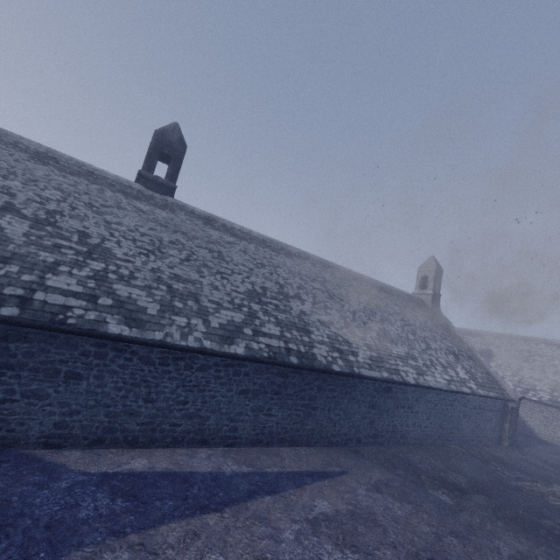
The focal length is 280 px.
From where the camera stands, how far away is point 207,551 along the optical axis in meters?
4.91

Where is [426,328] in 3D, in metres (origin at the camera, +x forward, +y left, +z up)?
(19.52, -10.22, -3.38)

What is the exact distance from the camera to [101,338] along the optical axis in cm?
710

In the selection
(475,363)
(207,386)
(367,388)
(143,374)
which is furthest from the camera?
(475,363)

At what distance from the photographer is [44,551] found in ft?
13.9

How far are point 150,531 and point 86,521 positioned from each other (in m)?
1.13

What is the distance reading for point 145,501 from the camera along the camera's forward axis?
5742 millimetres

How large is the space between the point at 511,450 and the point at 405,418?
32.1 feet

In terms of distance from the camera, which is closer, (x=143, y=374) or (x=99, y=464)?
(x=99, y=464)

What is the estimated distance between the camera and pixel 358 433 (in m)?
11.7

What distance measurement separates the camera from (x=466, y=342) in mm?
21453

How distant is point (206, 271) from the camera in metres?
11.5

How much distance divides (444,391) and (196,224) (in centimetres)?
1536

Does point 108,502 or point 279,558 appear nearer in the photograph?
point 279,558

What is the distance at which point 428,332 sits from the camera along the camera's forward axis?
19.2 meters

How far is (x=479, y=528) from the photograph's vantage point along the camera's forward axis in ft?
25.2

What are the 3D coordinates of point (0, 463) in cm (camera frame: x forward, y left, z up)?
(586, 585, -383)

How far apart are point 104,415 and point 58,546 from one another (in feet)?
10.3

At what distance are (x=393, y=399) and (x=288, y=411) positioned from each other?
565 cm

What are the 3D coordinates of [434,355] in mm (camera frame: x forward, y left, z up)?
(16859, -9299, -4557)

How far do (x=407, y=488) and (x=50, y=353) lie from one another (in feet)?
36.1

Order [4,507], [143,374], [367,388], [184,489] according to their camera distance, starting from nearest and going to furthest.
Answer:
[4,507]
[184,489]
[143,374]
[367,388]

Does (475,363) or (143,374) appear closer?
(143,374)
